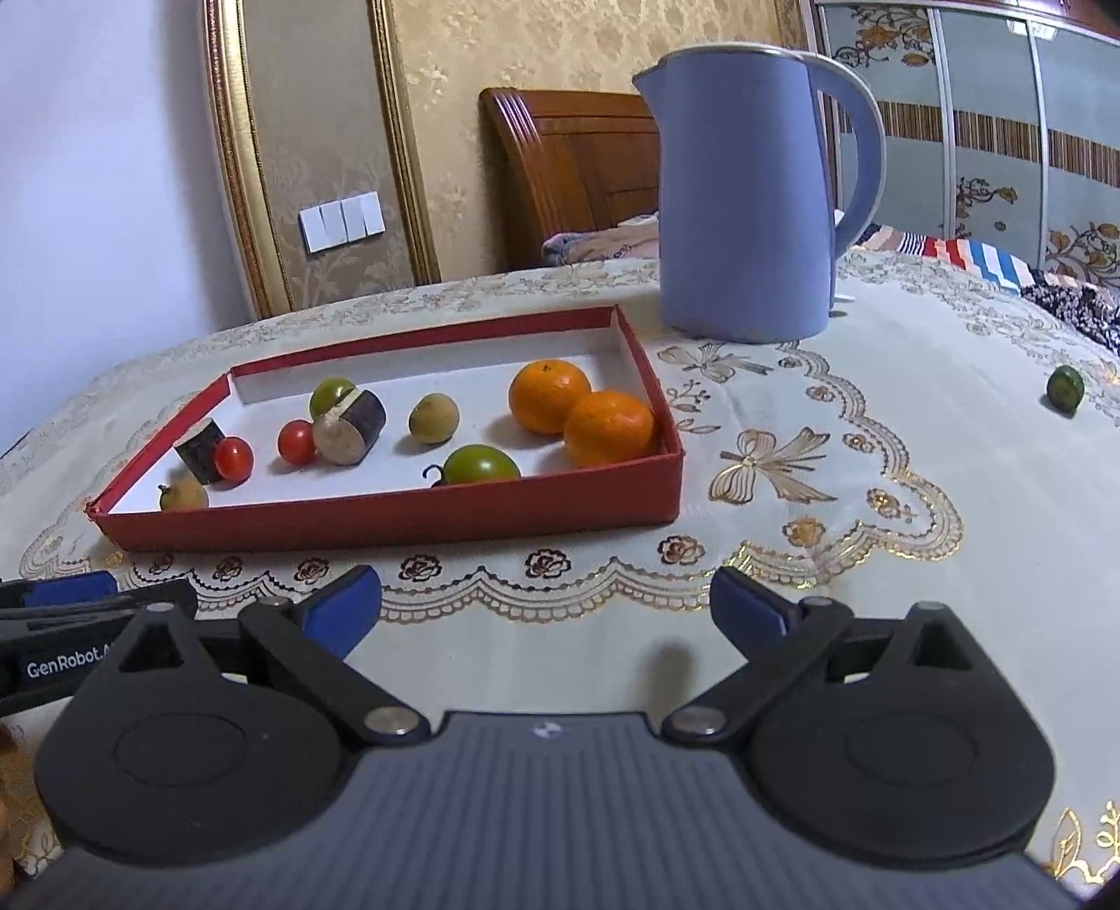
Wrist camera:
Input: Should a person facing the camera turn right to look at the red tomato at (293,444)?
Output: Yes
Input: Could a hand that only just wraps around the stray green fruit at (433,421) manage to wrap around the tall blue jug?
Output: No
Input: If someone wrote a minus sign in front of their answer for the length of the tall blue jug minus the length of the stray green fruit at (433,421), did they err?
Output: Yes
Input: If you listed the objects in the order a Hebrew reader scans a line, which comes last, the stray green fruit at (433,421) or the tall blue jug?
Output: The stray green fruit
Input: Does a tool sliding straight from the tall blue jug to the red tomato at (293,444) move toward the image's left edge?
Output: Yes
